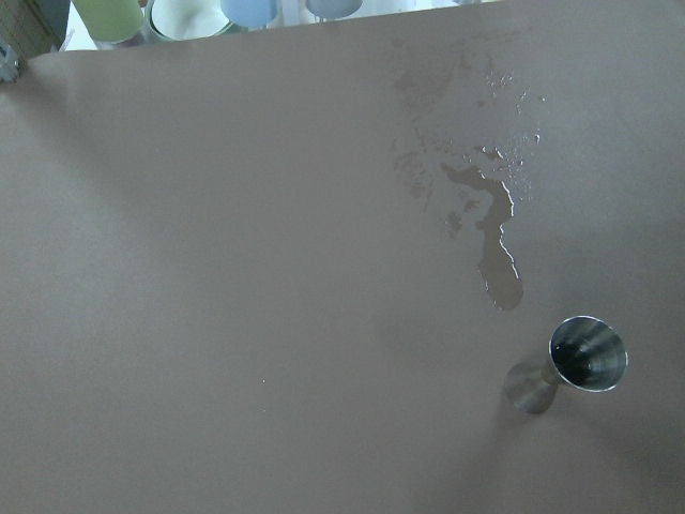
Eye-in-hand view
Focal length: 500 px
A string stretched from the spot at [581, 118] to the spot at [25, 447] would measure 0.608 m.
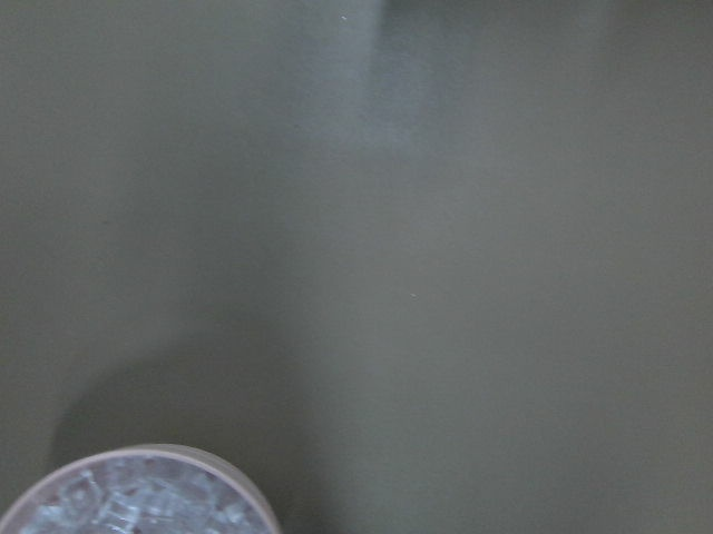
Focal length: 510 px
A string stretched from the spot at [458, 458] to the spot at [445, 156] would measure 0.244 m.
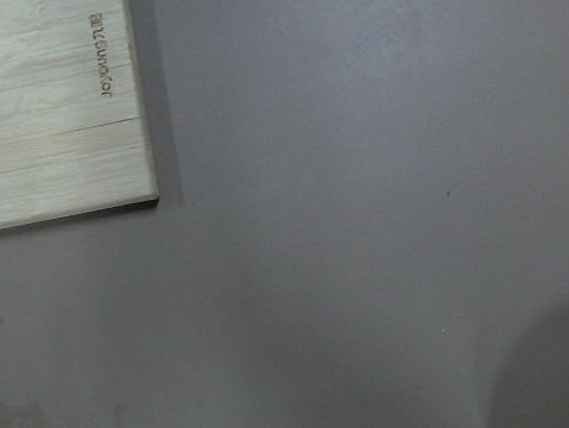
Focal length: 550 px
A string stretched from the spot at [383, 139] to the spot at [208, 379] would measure 0.233 m.
